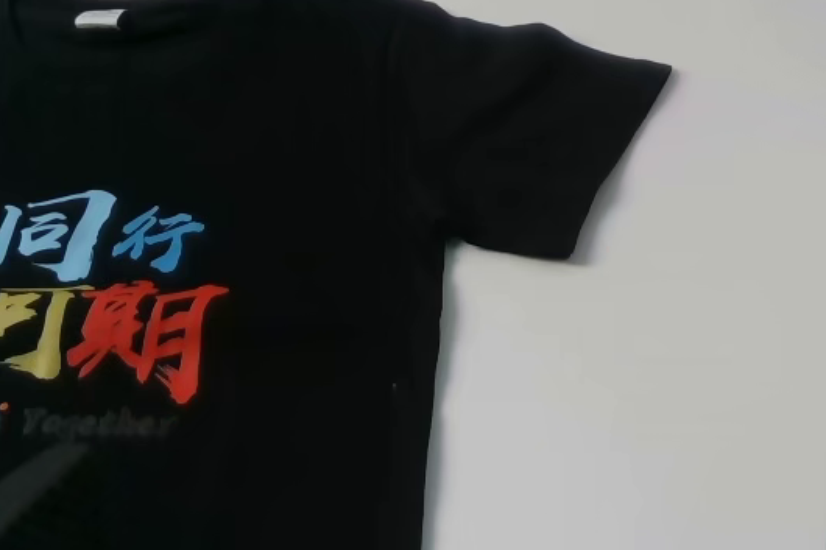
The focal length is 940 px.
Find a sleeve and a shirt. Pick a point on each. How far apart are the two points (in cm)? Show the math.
Sleeve: pixel (519, 117), depth ~ 54.3 cm
Shirt: pixel (208, 187), depth ~ 50.9 cm
Gap across the image ~ 17.7 cm
Depth gap = 54.3 - 50.9 = 3.4 cm
Total distance = sqrt(gap across the image**2 + depth gap**2) = sqrt(17.7**2 + 3.4**2) = 18.0 cm
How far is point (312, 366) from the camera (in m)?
0.43
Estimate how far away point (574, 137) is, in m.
0.53
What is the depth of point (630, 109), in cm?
55.1
